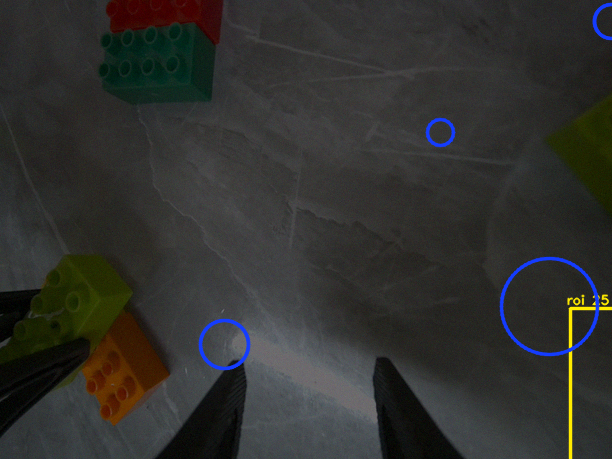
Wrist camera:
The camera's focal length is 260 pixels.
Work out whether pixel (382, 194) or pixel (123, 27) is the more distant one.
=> Pixel (123, 27), I'd say.
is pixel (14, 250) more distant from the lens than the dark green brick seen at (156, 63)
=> Yep.
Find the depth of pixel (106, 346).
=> Maybe 15.1 cm.
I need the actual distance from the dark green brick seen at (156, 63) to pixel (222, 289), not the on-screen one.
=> I get 12.4 cm.
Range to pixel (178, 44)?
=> Around 14.0 cm.
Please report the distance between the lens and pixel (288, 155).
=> Pixel (288, 155) sits about 14.4 cm away.
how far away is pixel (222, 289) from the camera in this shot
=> Roughly 15.3 cm.
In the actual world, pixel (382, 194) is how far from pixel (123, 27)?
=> Around 18.0 cm, point to point.
